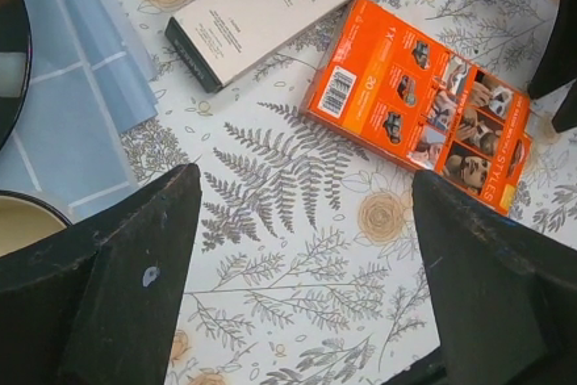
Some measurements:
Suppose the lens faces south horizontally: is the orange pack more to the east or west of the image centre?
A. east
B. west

B. west

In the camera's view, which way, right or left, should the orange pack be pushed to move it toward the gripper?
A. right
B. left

B. left

